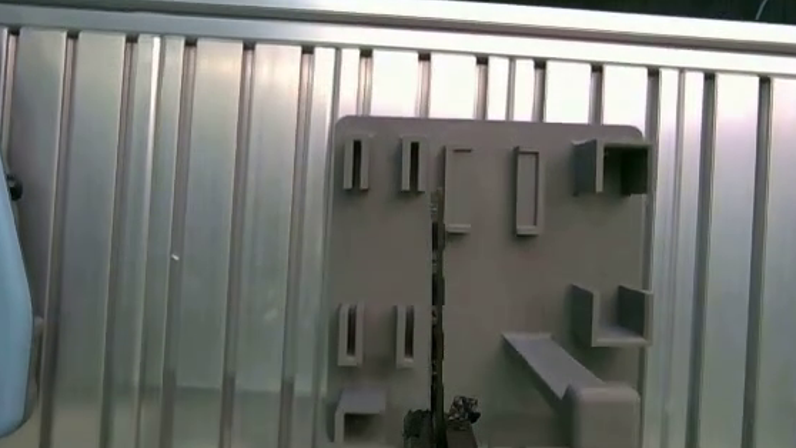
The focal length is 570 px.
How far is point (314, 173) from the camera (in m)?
0.379
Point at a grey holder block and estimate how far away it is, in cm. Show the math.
Position in the image: (619, 323)
Edges: (571, 316), (651, 316)
Size in pixels = 651 - 571 = 80 px
Physical size: about 4.8 cm
Depth = focal length * physical size / size in pixels = 570 * 4.8 / 80 = 34.2 cm
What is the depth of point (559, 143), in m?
0.378
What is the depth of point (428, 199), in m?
0.368
